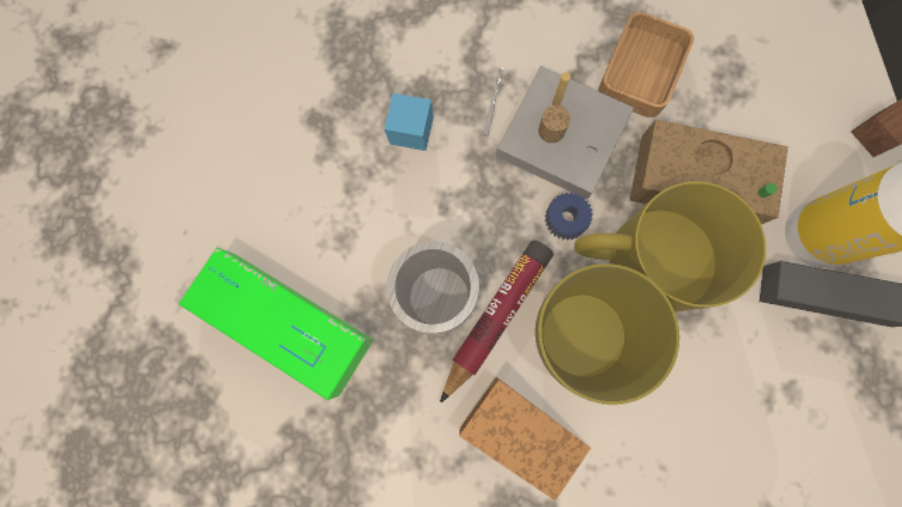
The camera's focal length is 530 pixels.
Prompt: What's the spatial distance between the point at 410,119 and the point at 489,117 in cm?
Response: About 6.2 cm

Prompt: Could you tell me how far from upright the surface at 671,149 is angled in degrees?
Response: About 90°

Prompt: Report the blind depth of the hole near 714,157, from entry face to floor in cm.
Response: About 0.5 cm

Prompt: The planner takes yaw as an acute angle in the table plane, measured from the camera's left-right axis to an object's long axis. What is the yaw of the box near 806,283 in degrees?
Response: About 12°

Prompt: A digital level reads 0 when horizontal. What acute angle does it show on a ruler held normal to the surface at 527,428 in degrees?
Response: About 65°

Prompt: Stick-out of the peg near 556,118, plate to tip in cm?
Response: About 2.1 cm

